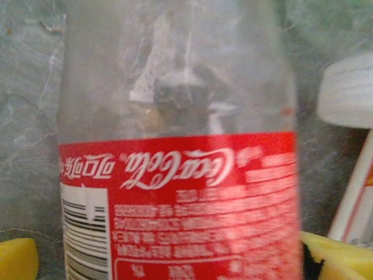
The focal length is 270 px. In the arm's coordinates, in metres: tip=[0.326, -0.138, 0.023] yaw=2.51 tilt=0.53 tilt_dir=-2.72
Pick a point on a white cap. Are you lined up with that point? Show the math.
White cap: pixel (345, 93)
Where the gripper would land: (157, 245)
Error right in the image ~ 0.061 m
Error up in the image ~ 0.052 m
Image right, in the arm's axes = (cos(yaw), sin(yaw)) = (cos(2.51), sin(2.51)) = (-0.807, 0.590)
Image up, in the arm's axes = (-sin(yaw), cos(yaw)) = (-0.590, -0.807)
Move = error right * image right + error up * image up = 0.061 * (-0.807, 0.590) + 0.052 * (-0.590, -0.807) = (-0.080, -0.006) m
New position = tip + move = (0.326, -0.138) + (-0.080, -0.006) = (0.246, -0.144) m
Length of the move = sqrt((-0.080)**2 + (-0.006)**2) = 0.080 m
Lined up (within 0.02 m)? 0.080 >= 0.02, so no
